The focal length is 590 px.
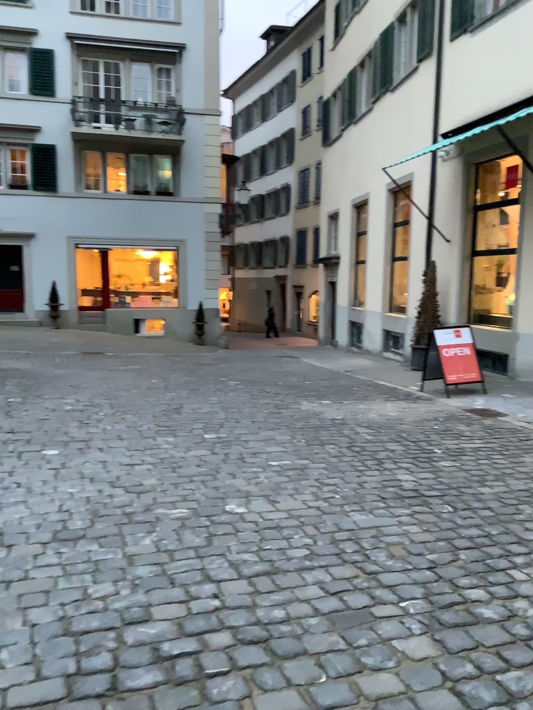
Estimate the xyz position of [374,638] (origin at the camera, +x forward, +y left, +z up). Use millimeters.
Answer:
(2217, -411, -1093)

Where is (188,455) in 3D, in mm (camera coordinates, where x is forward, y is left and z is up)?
(4570, 593, -834)

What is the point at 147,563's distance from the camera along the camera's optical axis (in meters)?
2.74

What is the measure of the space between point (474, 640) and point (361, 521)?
1.17 meters

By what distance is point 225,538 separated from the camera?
3.07 metres

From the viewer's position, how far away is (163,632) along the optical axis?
2.18m

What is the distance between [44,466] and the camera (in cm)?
409

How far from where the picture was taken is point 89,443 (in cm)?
471

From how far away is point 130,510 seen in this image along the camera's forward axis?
133 inches

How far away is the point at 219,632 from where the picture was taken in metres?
2.20

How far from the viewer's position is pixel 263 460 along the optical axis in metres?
4.53

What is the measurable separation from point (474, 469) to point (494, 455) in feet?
1.58

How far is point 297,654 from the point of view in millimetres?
2098

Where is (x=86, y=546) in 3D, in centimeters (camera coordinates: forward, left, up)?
(288, 88, -97)

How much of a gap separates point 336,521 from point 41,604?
1650mm

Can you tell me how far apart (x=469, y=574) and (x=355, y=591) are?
1.97 feet
